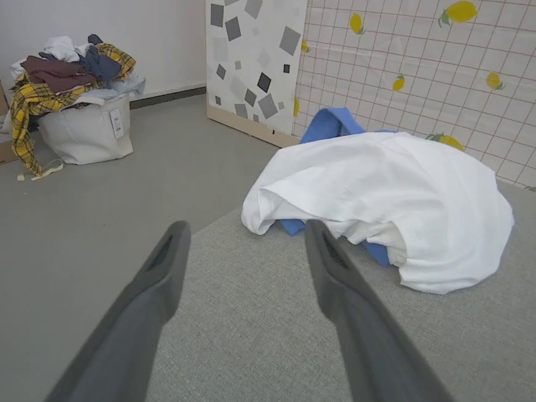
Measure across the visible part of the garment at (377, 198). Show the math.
Physical size ≈ 24.7 cm
Endpoints: (269, 160), (507, 244)
Apparent size = sqrt((507 - 269)^2 + (244 - 160)^2) = 252 px
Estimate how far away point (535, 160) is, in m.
0.75
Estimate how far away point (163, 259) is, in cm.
9.4
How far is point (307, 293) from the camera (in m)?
0.26
